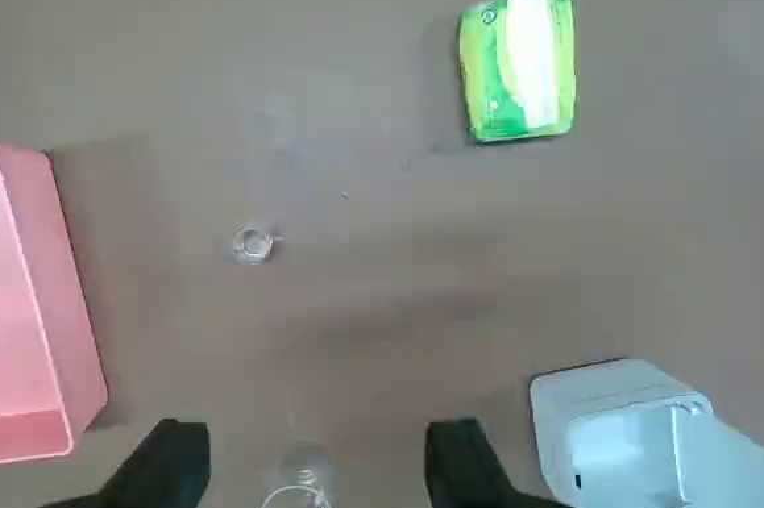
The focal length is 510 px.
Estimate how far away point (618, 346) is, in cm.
60.5
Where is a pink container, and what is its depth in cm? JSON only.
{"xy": [16, 388], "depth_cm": 61.2}
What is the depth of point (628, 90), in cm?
54.9
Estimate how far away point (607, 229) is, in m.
0.578
